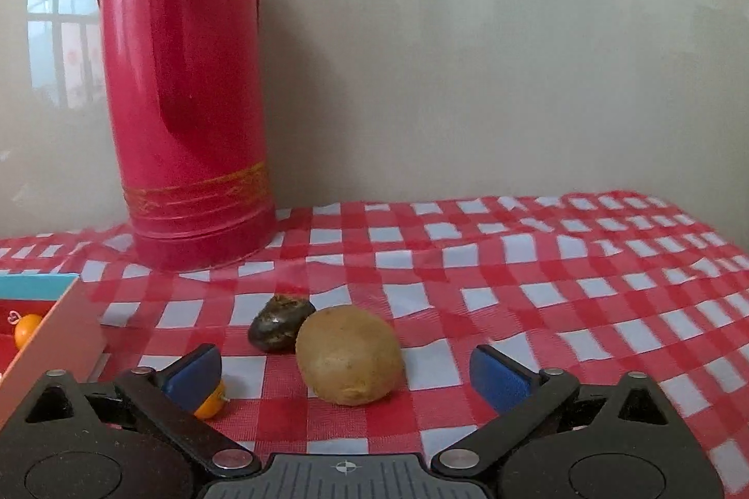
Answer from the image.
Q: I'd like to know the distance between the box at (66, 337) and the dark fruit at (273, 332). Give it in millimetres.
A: 128 mm.
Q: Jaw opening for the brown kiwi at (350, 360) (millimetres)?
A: 52 mm.
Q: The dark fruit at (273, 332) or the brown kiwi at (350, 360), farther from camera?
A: The dark fruit.
